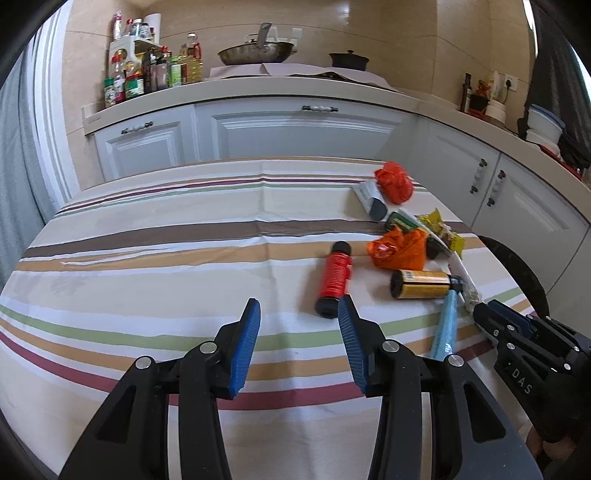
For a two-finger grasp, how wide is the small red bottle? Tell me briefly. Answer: About 0.019 m across.
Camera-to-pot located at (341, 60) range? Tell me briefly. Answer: I'd say 0.732 m.
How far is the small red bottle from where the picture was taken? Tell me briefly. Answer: Roughly 0.174 m.
